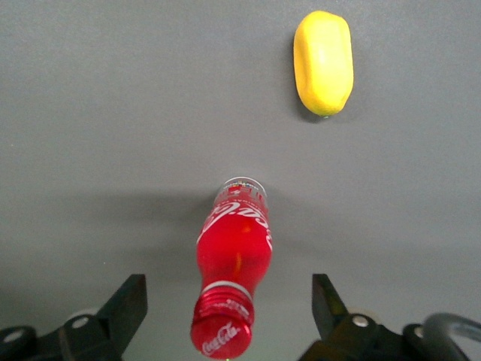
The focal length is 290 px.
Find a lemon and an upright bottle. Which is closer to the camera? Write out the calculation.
Lemon: pixel (323, 62), depth ~ 22.9 cm
Upright bottle: pixel (234, 263), depth ~ 15.2 cm
Depths: 15.2 < 22.9
Closer to the camera: upright bottle
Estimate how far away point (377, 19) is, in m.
0.260
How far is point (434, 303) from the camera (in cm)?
33.0
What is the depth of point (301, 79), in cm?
25.2
